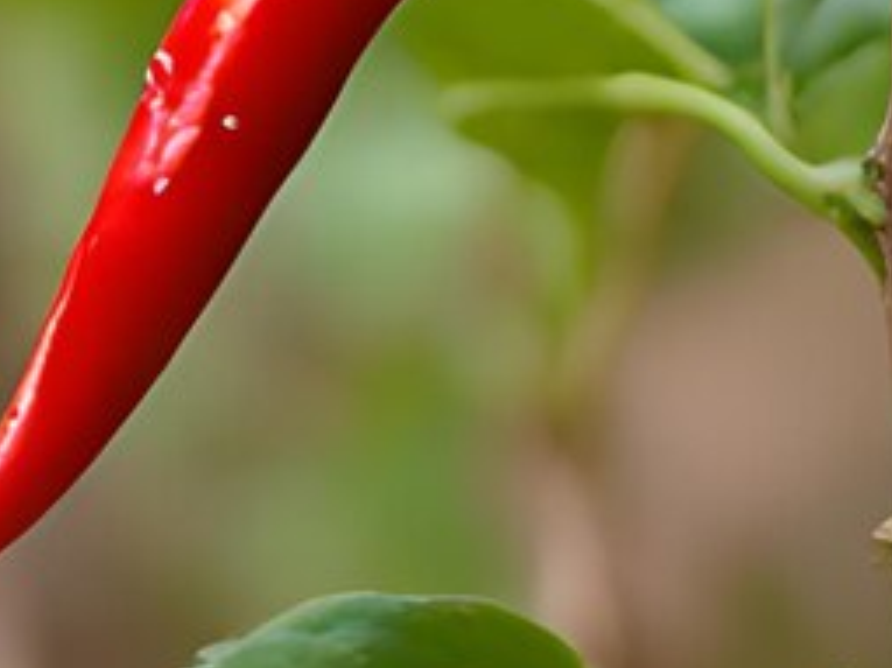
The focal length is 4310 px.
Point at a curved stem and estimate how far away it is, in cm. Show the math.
Location: (711, 113)
Edges: (463, 85), (879, 208)
Size in pixels = √((879 - 463)² + (208 - 85)²) = 434 px
Real size ≈ 2.9 cm
Distance = focal length × real size / size in pixels = 4310 × 2.9 / 434 = 28.8 cm
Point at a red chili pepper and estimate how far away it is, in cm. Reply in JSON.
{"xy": [257, 85], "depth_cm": 25.9}
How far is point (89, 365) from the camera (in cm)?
26.1
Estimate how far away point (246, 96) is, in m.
0.260
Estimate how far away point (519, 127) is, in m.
0.373
